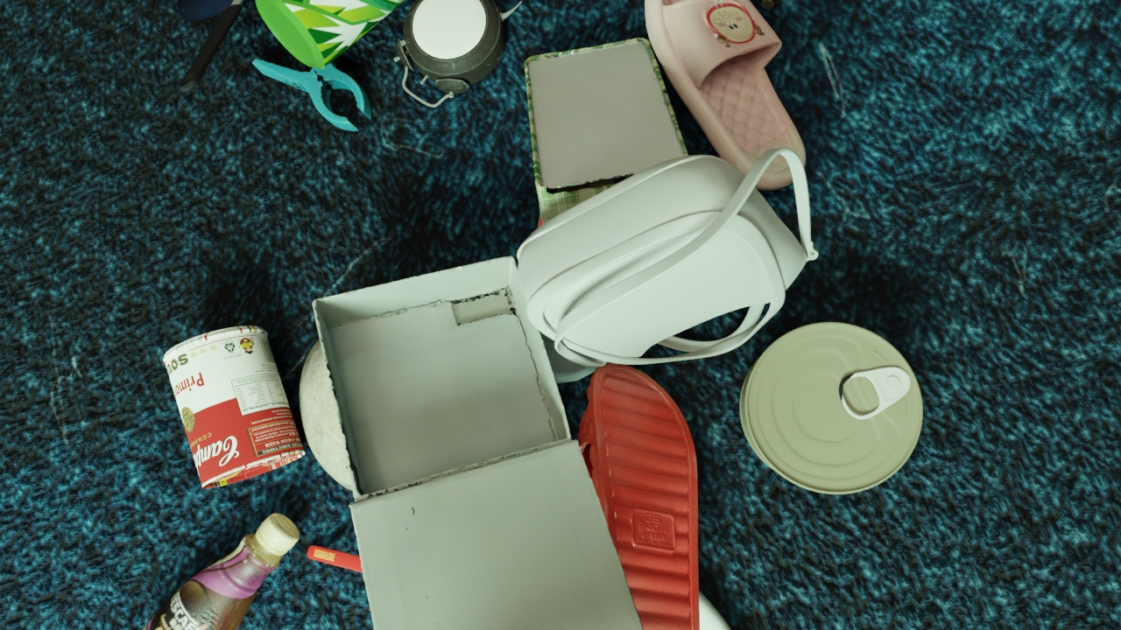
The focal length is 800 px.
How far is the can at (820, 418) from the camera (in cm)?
63.2
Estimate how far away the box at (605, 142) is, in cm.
64.2
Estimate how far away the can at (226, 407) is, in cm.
69.1
